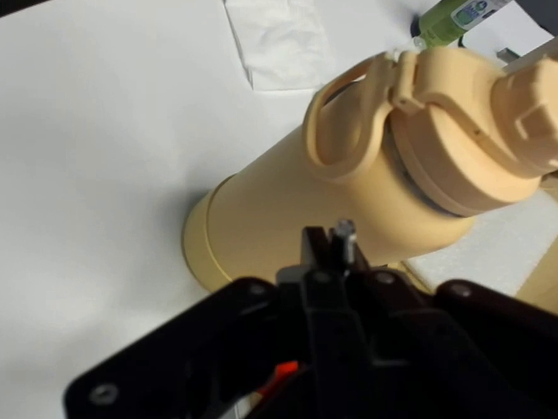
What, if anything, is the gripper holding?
Nothing

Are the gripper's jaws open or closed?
Closed

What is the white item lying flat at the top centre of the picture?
A folded napkin or tissue

Compare the depth of the spot at (402, 56) and the spot at (312, 102); which is closer to the camera?
spot at (402, 56)

